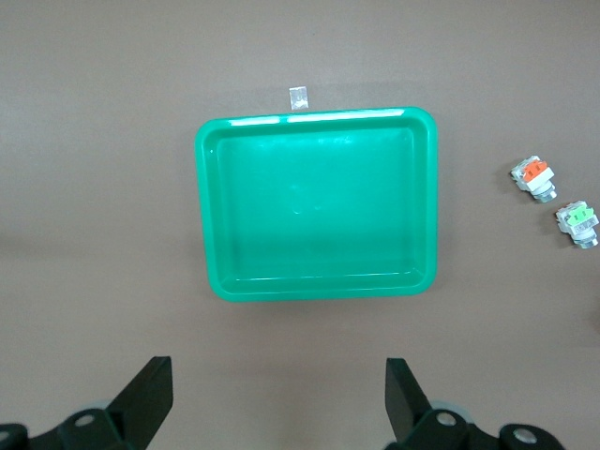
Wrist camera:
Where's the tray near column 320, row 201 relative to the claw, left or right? Right
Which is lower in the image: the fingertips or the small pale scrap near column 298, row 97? The fingertips
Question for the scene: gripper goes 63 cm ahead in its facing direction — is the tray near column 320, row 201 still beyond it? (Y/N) N
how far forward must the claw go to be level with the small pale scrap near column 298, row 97 36.7 cm
